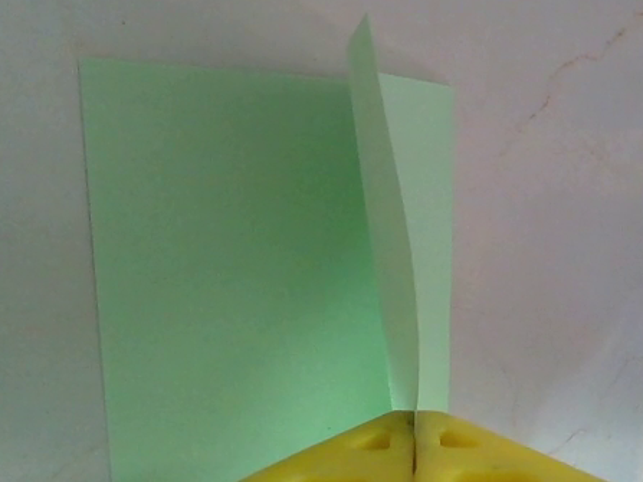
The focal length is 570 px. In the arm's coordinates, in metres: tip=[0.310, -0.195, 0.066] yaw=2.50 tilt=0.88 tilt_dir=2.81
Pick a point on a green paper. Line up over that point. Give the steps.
Green paper: at (240, 328)
Where the gripper would land: (246, 358)
Error right in the picture: about -0.001 m
Error up in the picture: about 0.008 m
Picture right, in the arm's axes = (cos(yaw), sin(yaw)) = (cos(2.50), sin(2.50)) = (-0.801, 0.598)
Picture up, in the arm's axes = (-sin(yaw), cos(yaw)) = (-0.598, -0.801)
Move = error right * picture right + error up * picture up = -0.001 * (-0.801, 0.598) + 0.008 * (-0.598, -0.801) = (-0.004, -0.007) m
New position = tip + move = (0.310, -0.195) + (-0.004, -0.007) = (0.306, -0.202) m
Distance to move = sqrt((-0.004)^2 + (-0.007)^2) = 0.008 m
Already lined up (within 0.02 m)? 0.008 < 0.02, so yes
